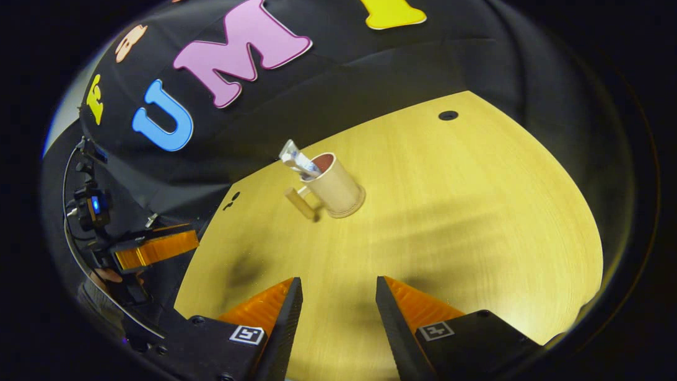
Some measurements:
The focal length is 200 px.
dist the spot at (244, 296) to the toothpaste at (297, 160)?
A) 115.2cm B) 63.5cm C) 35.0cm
C

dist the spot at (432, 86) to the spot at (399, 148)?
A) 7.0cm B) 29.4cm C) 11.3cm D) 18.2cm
B

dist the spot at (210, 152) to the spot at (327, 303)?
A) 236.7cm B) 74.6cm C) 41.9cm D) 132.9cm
B

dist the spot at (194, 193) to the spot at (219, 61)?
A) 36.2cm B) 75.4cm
B

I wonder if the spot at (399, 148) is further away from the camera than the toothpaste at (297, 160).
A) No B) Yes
B

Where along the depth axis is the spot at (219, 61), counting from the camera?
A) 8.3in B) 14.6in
B

